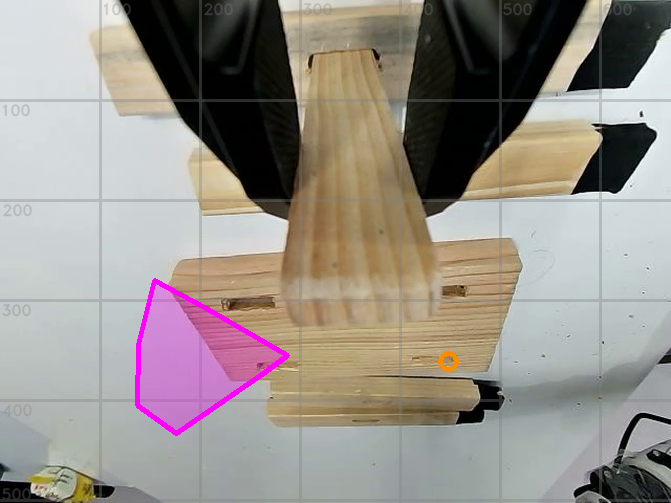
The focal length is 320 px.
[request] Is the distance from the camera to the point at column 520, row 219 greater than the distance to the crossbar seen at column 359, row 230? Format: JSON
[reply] {"answer": true}
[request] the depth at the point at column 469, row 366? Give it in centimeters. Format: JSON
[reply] {"answer_cm": 27.6}
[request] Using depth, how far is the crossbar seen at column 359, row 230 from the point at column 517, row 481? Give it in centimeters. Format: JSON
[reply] {"answer_cm": 70.4}
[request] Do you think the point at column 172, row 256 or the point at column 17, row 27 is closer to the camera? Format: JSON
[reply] {"answer": "point at column 17, row 27"}
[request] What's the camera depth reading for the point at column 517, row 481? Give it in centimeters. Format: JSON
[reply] {"answer_cm": 54.3}
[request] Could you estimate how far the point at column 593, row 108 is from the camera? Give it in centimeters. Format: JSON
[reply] {"answer_cm": 16.1}
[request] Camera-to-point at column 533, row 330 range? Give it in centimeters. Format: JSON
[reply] {"answer_cm": 27.6}
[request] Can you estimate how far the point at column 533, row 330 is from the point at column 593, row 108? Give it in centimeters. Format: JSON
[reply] {"answer_cm": 19.1}
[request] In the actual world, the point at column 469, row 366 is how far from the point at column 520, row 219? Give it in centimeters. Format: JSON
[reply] {"answer_cm": 14.3}
